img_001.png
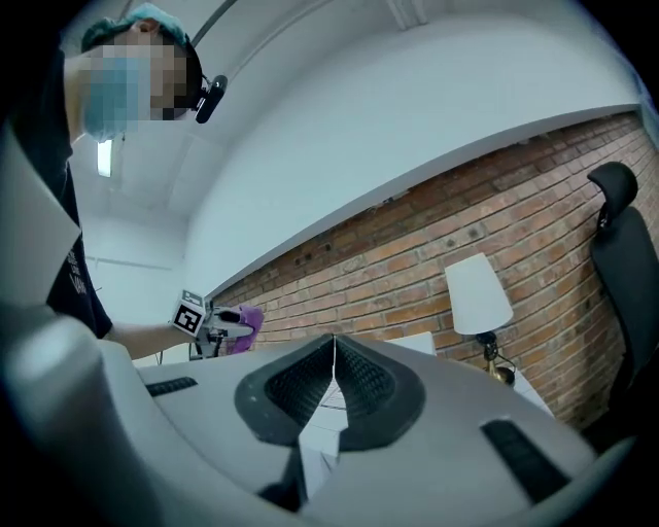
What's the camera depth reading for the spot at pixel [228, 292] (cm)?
119.8
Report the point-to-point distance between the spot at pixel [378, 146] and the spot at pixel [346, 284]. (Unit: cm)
53.6
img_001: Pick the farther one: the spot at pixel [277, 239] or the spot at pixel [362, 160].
spot at pixel [277, 239]
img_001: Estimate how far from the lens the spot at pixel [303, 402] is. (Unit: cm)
7.1
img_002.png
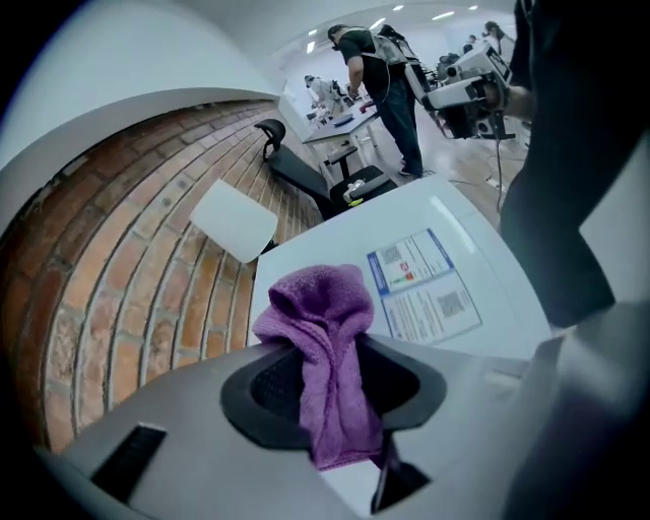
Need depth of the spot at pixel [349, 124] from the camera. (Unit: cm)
120.2
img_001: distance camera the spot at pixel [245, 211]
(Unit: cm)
89.7
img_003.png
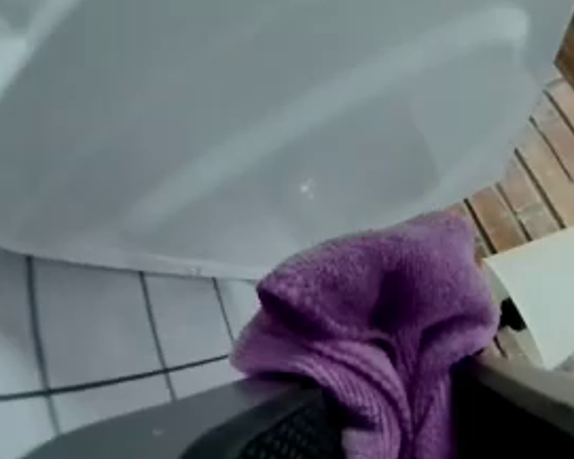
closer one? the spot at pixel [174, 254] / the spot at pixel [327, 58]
spot at pixel [327, 58]
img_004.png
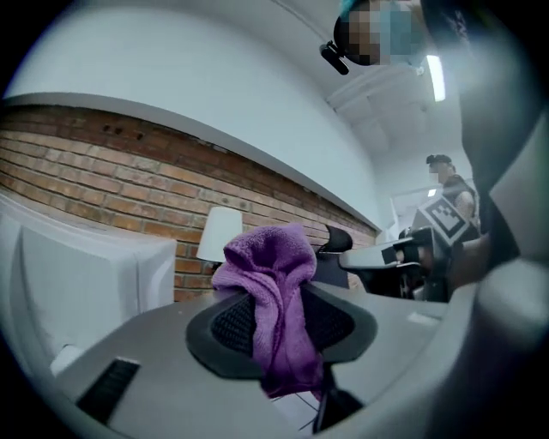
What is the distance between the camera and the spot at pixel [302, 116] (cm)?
79.3
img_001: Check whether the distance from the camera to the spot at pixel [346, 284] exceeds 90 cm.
No.
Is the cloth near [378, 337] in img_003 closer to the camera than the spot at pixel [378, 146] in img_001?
Yes.
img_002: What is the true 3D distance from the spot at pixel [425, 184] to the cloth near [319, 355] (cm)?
20.7
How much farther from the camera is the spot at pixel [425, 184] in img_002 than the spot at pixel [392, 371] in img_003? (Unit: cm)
7.6
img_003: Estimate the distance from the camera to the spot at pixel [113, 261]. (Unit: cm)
17.0
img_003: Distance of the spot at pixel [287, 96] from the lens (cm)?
10.3
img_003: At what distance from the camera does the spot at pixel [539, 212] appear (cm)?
39.1
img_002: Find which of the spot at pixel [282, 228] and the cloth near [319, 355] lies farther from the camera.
spot at pixel [282, 228]
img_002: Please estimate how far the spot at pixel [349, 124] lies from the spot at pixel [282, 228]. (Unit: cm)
131.7
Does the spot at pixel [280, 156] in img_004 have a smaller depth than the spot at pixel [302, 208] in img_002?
Yes.
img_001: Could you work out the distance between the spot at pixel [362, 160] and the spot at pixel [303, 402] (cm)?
62.0
